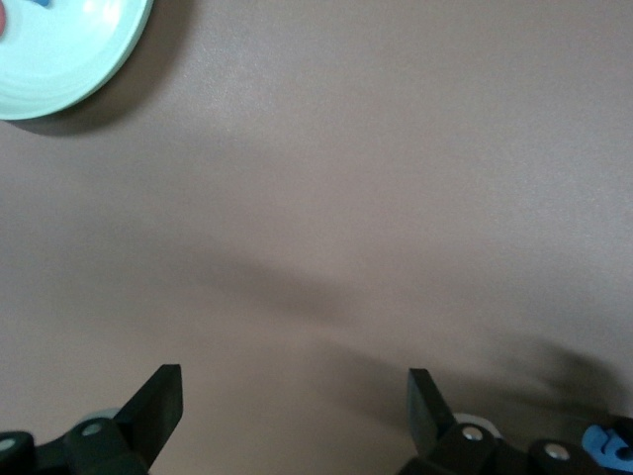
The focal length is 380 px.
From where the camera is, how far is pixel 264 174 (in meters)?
0.24

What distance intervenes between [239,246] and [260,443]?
0.14 m

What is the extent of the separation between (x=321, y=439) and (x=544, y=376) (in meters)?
0.15

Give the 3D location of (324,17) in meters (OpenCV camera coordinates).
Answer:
(0.003, -0.127, 0.216)

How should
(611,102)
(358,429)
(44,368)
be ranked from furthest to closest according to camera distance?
(44,368) > (358,429) > (611,102)

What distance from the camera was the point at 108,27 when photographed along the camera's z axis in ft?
0.74

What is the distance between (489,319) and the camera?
0.768ft

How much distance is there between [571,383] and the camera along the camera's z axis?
0.23 m

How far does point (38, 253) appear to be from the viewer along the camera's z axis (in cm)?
27.0

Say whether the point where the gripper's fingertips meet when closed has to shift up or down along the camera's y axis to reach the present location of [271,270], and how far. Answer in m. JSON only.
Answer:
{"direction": "up", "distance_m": 0.044}

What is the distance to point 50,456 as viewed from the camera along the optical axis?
0.10 meters

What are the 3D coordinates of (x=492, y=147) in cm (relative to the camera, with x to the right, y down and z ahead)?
(9.8, -5.3, 21.6)

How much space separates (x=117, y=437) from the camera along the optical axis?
10.6 centimetres

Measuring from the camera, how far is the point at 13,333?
0.29m

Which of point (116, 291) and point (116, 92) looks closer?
point (116, 92)

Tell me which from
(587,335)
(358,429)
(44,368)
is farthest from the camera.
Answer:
(44,368)

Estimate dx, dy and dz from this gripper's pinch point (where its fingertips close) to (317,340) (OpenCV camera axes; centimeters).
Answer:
(0.9, 0.3, 8.8)

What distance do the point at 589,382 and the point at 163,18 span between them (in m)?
0.34

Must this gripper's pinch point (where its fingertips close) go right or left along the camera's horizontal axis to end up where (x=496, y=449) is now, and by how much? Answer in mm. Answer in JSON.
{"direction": "right", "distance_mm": 56}

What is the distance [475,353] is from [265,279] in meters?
0.14

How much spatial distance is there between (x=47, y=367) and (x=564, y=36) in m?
0.40

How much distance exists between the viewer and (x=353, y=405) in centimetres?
25.7

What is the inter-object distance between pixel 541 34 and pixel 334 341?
0.697 ft

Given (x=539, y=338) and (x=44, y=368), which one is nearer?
(x=539, y=338)

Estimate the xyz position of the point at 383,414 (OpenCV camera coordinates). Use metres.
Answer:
(0.043, 0.115, 0.255)

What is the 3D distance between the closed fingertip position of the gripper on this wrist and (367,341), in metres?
0.09
